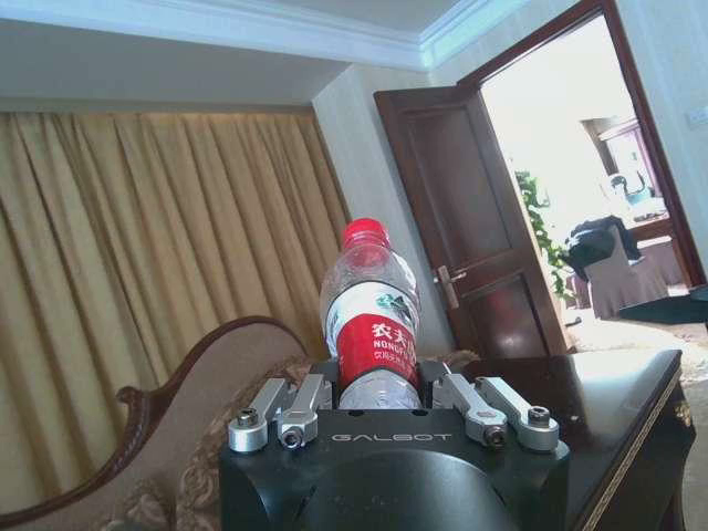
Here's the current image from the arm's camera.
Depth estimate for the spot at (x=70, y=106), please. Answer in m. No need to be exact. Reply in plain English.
From where the picture was taken, the spot at (x=70, y=106) is about 2.20 metres away.
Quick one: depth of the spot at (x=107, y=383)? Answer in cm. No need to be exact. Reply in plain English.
Along the camera's viewing axis, the spot at (x=107, y=383) is 207 centimetres out.
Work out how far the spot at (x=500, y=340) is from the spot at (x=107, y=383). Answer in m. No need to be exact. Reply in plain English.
The distance separating the spot at (x=500, y=340) and the spot at (x=107, y=383) is roughly 2.12 metres.
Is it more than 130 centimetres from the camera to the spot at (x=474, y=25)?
Yes
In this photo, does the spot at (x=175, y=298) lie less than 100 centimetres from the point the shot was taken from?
No
